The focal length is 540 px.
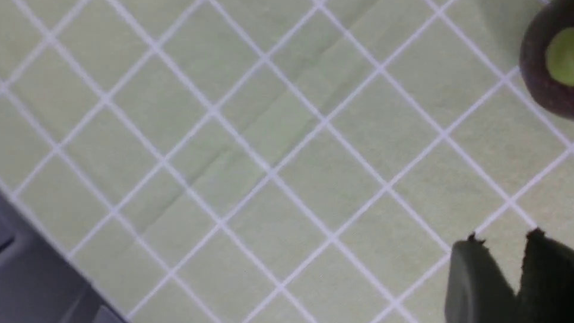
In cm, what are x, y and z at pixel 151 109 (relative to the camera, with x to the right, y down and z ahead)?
(-7.7, -3.0, 30.8)

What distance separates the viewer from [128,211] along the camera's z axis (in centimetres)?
31.3

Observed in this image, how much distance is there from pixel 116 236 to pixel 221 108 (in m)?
0.097

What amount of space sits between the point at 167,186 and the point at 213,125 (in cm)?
4.4

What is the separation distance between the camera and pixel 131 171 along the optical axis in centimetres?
31.2

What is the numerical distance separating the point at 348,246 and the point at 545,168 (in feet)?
0.358

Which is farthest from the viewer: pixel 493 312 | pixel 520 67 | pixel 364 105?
pixel 364 105

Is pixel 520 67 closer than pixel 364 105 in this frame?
Yes

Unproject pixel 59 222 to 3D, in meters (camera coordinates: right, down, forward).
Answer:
(-0.134, 0.036, 0.320)

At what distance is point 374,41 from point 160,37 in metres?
0.121

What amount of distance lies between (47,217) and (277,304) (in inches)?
5.72

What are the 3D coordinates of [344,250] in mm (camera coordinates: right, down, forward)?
(32, 49, 295)

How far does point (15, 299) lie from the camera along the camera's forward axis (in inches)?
13.89

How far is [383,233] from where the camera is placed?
11.47 inches

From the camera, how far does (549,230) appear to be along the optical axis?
0.914ft

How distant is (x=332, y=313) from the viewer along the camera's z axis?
299 millimetres

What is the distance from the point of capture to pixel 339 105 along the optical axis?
29.1 centimetres

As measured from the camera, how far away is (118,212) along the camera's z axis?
1.031ft

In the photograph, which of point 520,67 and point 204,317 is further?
point 204,317

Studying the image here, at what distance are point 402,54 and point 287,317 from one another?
157 mm

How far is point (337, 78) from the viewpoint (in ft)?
0.954

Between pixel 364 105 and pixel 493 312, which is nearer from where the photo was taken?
pixel 493 312

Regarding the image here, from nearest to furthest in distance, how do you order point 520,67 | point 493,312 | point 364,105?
point 493,312, point 520,67, point 364,105
